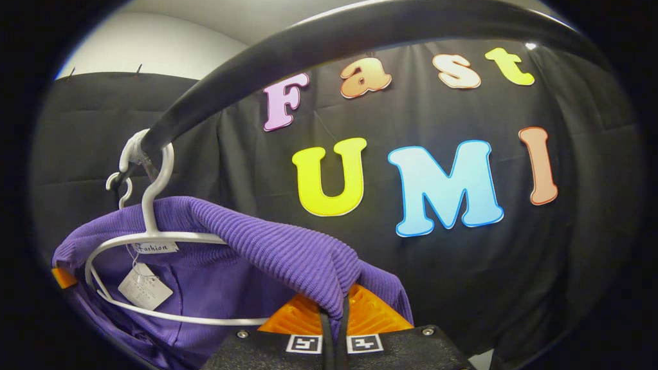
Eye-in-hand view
Relative to the camera, the point at 428,140 sits at a depth of 0.616 m.
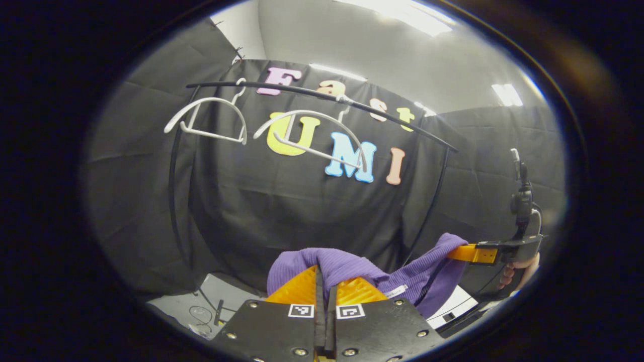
Relative to the camera, the black rail at 322,96 sits at a depth of 0.342 m.
